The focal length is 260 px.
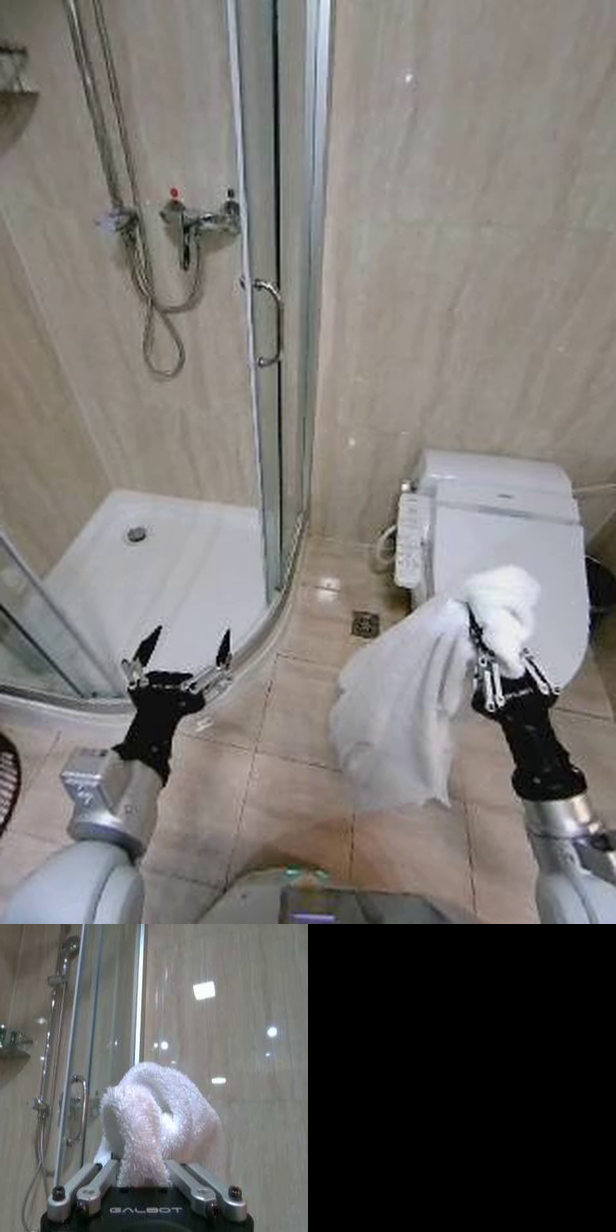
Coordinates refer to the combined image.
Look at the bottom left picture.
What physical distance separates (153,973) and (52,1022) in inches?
23.18

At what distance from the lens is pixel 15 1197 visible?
1249mm

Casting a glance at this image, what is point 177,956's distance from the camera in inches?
51.04

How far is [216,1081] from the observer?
1124mm

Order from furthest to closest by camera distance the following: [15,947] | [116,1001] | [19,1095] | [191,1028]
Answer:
[15,947] > [19,1095] > [191,1028] > [116,1001]

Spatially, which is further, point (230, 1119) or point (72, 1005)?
point (72, 1005)

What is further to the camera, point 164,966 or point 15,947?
point 15,947

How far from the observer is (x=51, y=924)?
5.202 feet

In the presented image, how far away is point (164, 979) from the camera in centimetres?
128.6

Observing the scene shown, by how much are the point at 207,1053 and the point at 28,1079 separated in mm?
955

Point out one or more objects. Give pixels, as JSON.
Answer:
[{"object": "towel", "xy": [154, 1126]}]

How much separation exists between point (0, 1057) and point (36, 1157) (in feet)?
1.698

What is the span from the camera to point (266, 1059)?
1.092m

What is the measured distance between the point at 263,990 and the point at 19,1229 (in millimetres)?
1376

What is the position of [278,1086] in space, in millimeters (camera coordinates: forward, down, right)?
(1060, 24, 470)

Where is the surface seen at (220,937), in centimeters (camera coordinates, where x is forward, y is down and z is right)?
(125.6, -49.0, 30.6)

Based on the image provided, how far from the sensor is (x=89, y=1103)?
80.7 centimetres

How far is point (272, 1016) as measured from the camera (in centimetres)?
112.1
